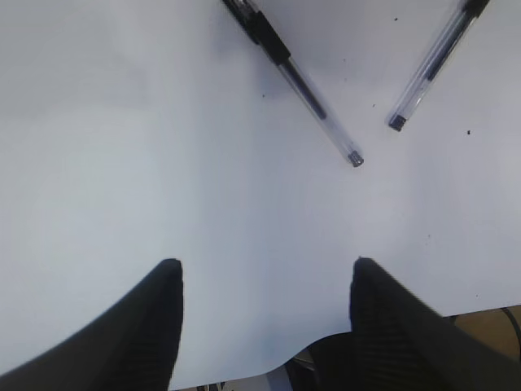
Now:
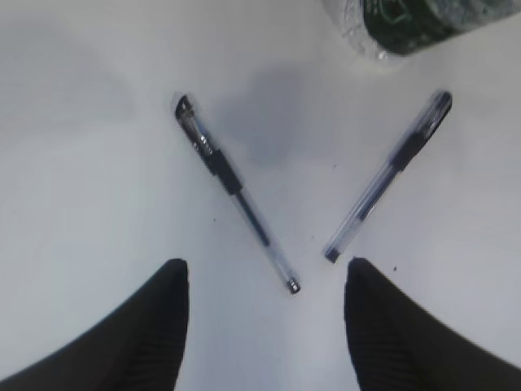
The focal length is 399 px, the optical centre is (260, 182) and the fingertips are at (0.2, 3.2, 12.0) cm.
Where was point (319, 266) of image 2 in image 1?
[383, 135]
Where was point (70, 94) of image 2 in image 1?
out of view
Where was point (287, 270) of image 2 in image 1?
[347, 143]
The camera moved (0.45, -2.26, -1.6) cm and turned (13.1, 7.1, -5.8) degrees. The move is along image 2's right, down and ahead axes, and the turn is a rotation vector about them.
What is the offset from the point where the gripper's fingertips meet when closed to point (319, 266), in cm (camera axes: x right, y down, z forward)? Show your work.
Same point in image 1: (383, 135)
Lens distortion: small
Without the rotation = (383, 135) rotated by (-13.1, -7.1, 5.8) degrees = (330, 237)
Shift in y = 237 - 266 = -29 px
Pixels from centre = 237 - 182 = 55 px
Depth = (focal length * move down - pixels from centre * move ahead) / shift = (399 * (-2.26) - 55 * (-1.6)) / (-29) = (-901.74 - (-88)) / (-29) = -813.74 / (-29) = 28.1 cm
Right of the camera = (x - centre x) * depth / focal length = (319 - 260) * 28.1 / 399 = 4.2 cm
Down from the camera = (y - centre y) * depth / focal length = (266 - 182) * 28.1 / 399 = 5.9 cm
Offset = (right, down, depth) - fingertips = (4.2, 5.9, 28.1) - (0.2, 3.2, 12.0) = (4.0, 2.7, 16.1) cm
Between the fingers? no
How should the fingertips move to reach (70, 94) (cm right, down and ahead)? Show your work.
Same point in image 1: out of view, so can't triangulate
Depth ~ 23.8 cm
Right of the camera = (x - centre x) * depth / focal length = (70 - 260) * 23.8 / 399 = -11.3 cm
Down from the camera = (y - centre y) * depth / focal length = (94 - 182) * 23.8 / 399 = -5.2 cm
Offset = (right, down, depth) - fingertips = (-11.3, -5.2, 23.8) - (0.2, 3.2, 12.0) = (-11.5, -8.4, 11.8) cm
Between the fingers? no
